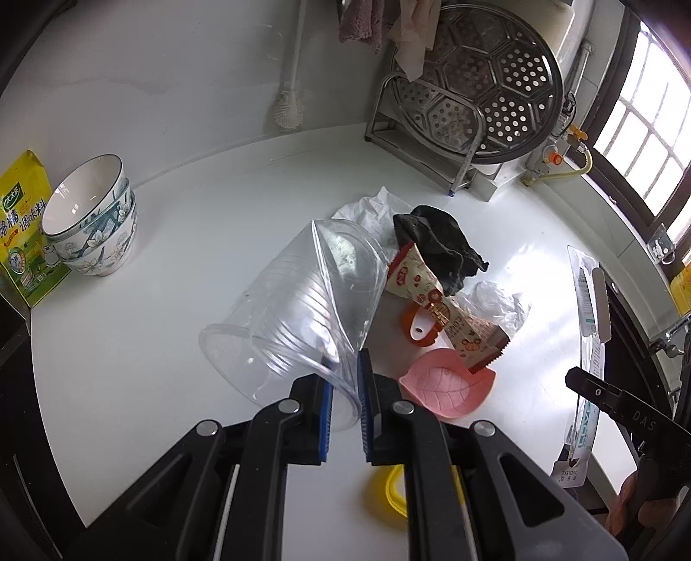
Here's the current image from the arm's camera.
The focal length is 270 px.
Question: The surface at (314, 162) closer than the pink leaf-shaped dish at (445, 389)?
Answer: no

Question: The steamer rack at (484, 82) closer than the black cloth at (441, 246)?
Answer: no

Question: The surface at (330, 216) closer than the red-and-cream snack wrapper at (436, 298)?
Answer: no

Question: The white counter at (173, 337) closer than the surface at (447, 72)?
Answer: yes

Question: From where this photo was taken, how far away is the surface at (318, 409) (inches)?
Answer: 3.1 inches

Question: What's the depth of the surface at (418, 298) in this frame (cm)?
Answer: 20.2 centimetres

